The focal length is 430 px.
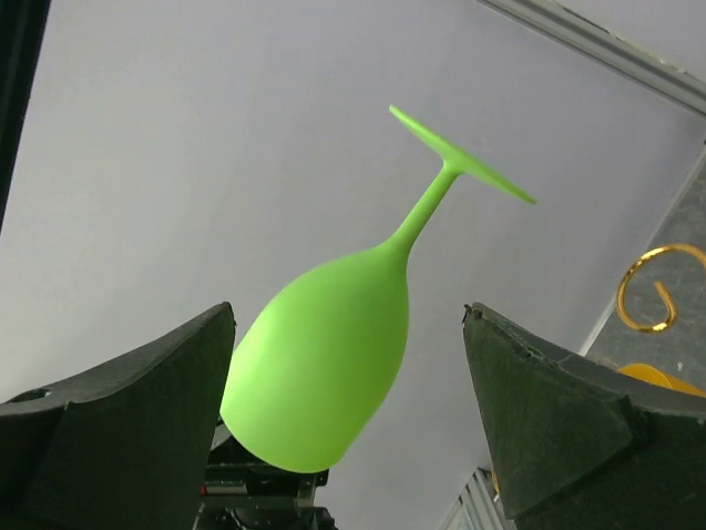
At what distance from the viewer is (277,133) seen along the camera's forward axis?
650mm

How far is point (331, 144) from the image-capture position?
2.155 feet

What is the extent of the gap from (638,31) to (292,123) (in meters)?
0.481

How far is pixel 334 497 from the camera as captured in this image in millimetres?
843

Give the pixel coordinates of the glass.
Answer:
[330,376]

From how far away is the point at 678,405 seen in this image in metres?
0.065

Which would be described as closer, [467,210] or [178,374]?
[178,374]

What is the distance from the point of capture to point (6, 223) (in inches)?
26.58

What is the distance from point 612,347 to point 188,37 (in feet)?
2.492

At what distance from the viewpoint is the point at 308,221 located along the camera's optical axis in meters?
0.688

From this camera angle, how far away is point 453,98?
644 mm

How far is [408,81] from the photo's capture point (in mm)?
635

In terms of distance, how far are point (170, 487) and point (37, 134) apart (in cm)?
73.5

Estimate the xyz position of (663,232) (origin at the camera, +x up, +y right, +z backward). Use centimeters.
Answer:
(4.8, 45.3, -62.6)

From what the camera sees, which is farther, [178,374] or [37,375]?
[37,375]

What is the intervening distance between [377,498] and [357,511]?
51 mm

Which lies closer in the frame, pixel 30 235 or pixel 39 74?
pixel 39 74

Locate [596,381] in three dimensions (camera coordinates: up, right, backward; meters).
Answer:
(-0.022, 0.046, -0.081)
